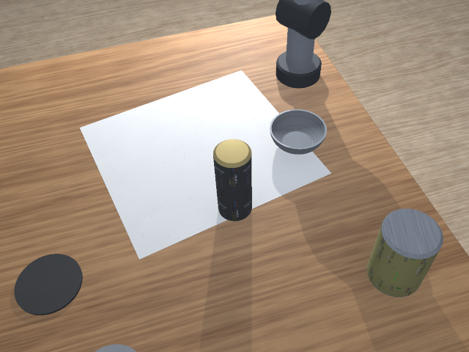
How much more remote from the camera is the bowl at (297, 131) than the can at (233, 179), in centimetres? Answer: 19.8
In terms of depth, which comes first from the camera: the spot at pixel (388, 166) or the coaster at (48, 284)? Answer: coaster at (48, 284)
Give an estimate of the distance between the can at (233, 179) and the bowl at (297, 131). Use centimetres. Answer: 24.4
distance camera the spot at pixel (436, 37)
Use centimetres. Answer: 259.7
